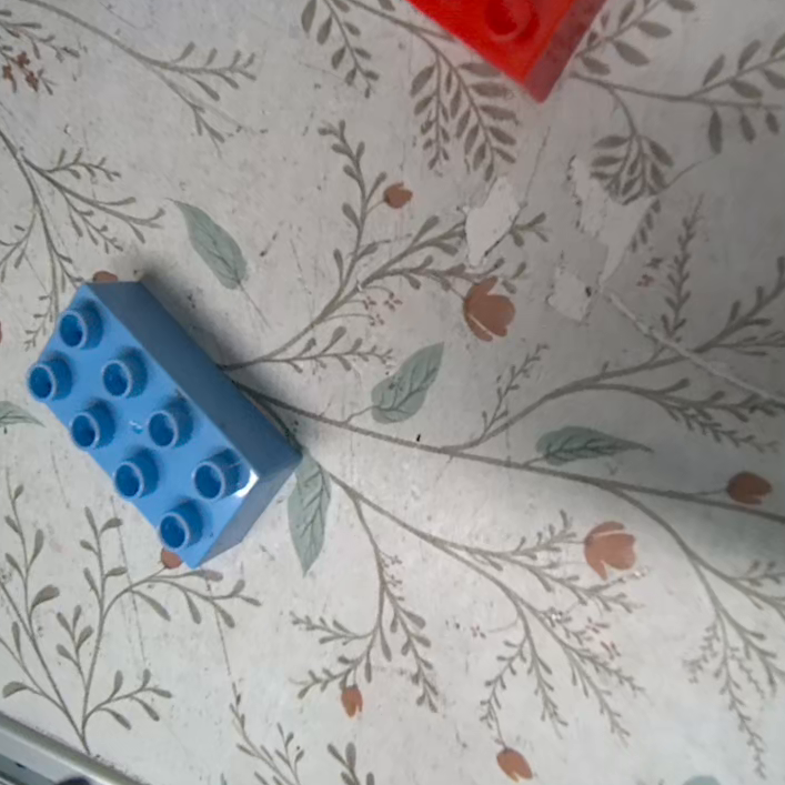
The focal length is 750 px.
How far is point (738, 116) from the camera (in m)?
0.148
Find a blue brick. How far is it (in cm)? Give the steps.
Pixel: (198, 458)
Edges: (102, 468), (213, 363)
Span in pixels = sqrt((213 - 102)^2 + (468 - 363)^2) = 153 px
Actual span ≈ 3.6 cm
Depth = focal length * actual span / span in pixels = 750 * 3.6 / 153 = 17.6 cm
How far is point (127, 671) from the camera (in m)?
0.216
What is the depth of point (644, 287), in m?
0.158
